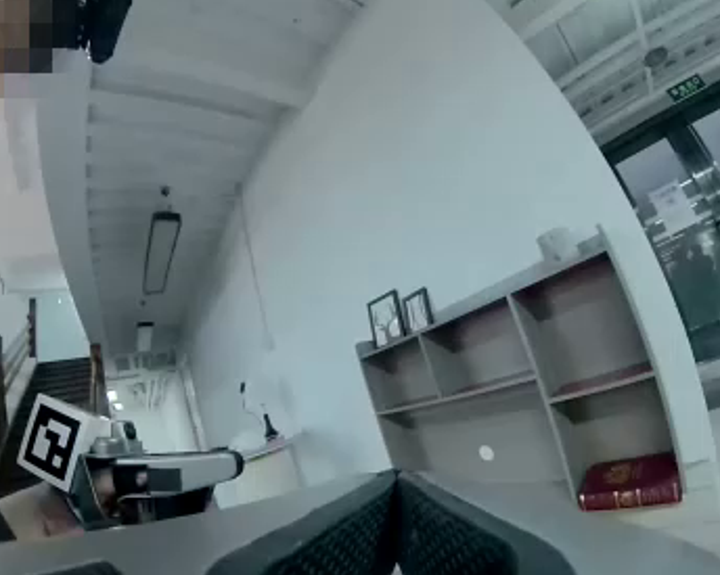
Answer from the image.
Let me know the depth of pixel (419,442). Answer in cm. around 109.2 centimeters
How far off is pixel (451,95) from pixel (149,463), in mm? around 1210 millimeters
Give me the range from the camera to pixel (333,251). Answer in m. around 1.492 meters
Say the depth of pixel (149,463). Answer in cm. around 22.2 centimeters
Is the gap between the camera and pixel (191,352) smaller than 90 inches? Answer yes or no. no
